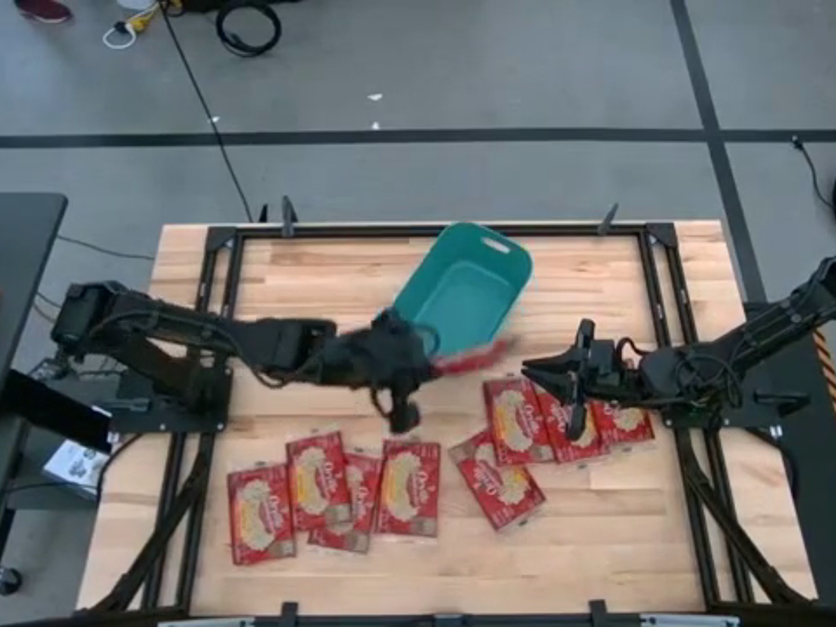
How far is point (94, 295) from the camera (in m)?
0.685
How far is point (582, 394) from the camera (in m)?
0.795
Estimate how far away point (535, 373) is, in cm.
81.2
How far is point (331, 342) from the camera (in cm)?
67.1
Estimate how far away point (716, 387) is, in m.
0.888
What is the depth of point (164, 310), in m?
0.659
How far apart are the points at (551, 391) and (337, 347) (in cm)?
34.0
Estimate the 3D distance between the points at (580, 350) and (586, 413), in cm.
10.2
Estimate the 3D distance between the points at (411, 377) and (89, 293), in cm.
42.3
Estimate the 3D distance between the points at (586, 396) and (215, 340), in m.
0.507
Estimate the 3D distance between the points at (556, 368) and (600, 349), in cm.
9.9
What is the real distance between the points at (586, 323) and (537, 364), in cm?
9.7
